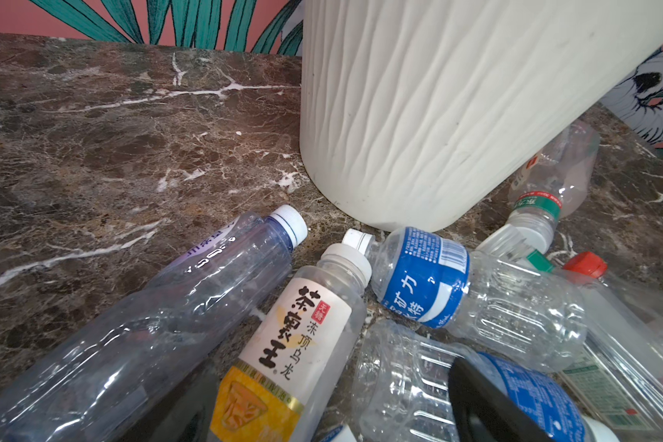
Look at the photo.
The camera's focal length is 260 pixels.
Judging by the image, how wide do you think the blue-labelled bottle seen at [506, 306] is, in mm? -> 57 millimeters
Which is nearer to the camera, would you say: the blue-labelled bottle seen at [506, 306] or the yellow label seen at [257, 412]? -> the yellow label
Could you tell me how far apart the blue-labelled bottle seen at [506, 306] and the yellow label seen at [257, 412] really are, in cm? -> 15.6 centimeters
